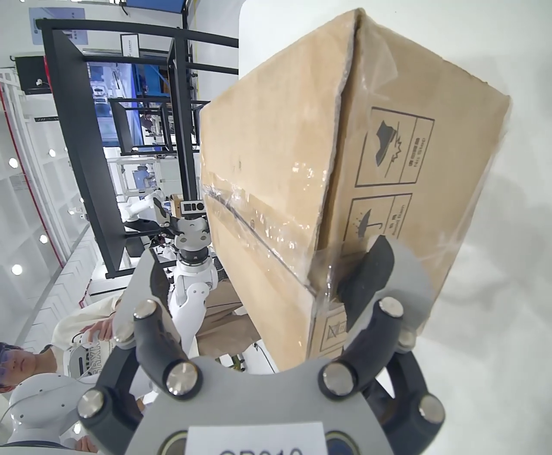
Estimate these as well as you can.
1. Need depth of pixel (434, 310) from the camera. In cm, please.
It's about 20.7 centimetres away.
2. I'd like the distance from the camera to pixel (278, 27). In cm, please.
Estimated at 36.4 centimetres.
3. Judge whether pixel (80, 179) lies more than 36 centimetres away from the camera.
yes
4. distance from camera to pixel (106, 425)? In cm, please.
5.0 centimetres or so.
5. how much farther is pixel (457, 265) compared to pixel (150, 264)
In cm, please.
7.9 centimetres.
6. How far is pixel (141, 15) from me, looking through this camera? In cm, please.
Somewhere near 268.3 centimetres.
